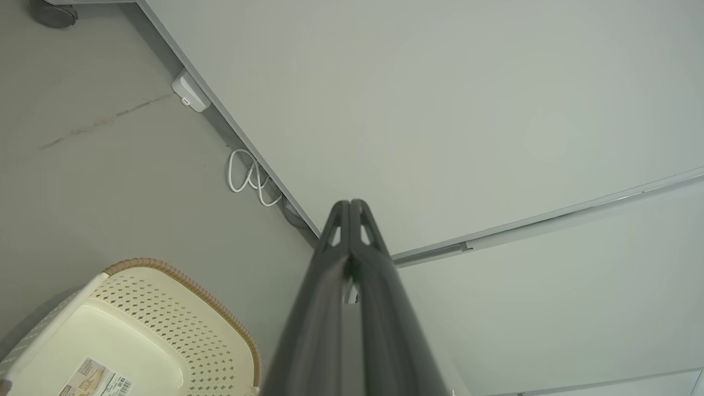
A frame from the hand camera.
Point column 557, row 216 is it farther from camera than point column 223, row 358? yes
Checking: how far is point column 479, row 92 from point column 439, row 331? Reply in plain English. 38.7 in
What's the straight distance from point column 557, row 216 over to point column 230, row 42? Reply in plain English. Roughly 39.0 in.
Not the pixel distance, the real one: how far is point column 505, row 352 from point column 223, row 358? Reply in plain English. My estimate is 47.8 in.
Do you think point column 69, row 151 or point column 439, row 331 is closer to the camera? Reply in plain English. It's point column 69, row 151.
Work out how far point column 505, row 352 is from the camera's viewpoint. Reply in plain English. About 47.6 in.
